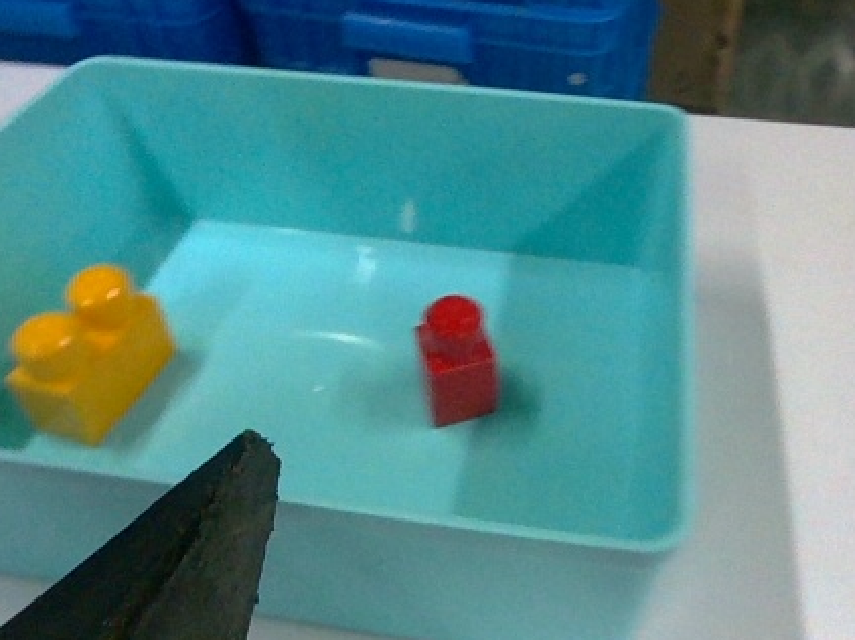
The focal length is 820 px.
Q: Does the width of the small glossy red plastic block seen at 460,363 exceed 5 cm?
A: no
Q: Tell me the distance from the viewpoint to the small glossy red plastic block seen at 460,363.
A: About 35.5 cm from the camera.
